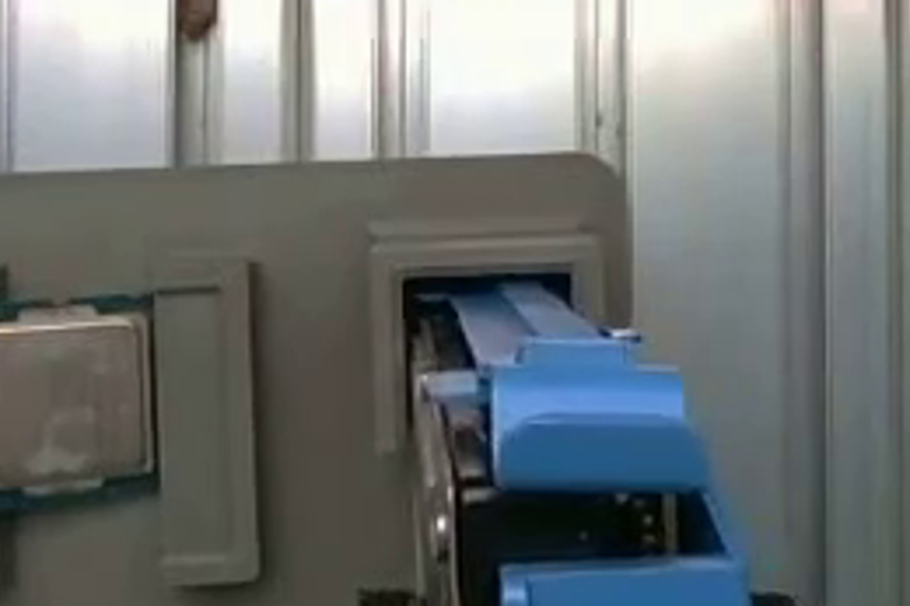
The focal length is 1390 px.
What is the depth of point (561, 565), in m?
0.112
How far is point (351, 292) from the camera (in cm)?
26.3
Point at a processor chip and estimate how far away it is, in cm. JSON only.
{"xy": [61, 425], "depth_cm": 25.1}
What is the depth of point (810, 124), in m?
0.277
